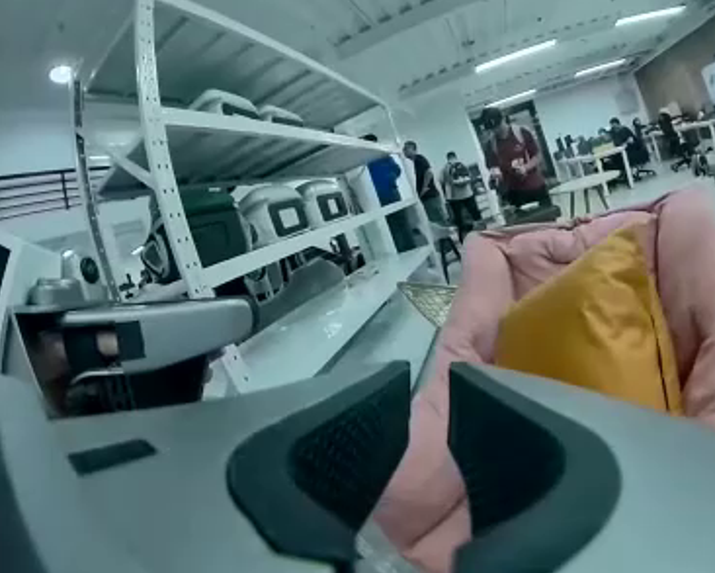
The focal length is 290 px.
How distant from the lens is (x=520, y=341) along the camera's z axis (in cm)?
49.2

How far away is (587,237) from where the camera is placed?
21.23 inches

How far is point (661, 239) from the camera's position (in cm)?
39.7

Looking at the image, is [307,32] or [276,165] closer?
[276,165]

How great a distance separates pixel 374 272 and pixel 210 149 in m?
1.312

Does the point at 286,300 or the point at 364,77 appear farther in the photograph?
the point at 364,77

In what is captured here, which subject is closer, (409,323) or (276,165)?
(276,165)

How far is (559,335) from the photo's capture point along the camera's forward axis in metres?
0.378

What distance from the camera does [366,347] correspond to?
81.58 inches

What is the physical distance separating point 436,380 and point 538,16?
14.959ft

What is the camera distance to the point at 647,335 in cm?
28.6

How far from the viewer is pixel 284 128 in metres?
1.038

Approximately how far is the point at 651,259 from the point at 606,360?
1.185 ft

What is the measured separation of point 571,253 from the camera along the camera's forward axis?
0.565 metres

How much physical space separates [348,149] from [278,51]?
2.262ft

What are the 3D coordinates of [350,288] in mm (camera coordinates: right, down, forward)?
(-43, 13, 1832)

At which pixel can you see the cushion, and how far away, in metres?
(596, 315), 0.319 metres

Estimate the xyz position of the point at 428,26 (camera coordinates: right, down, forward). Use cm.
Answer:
(66.9, -293.0, 247.0)
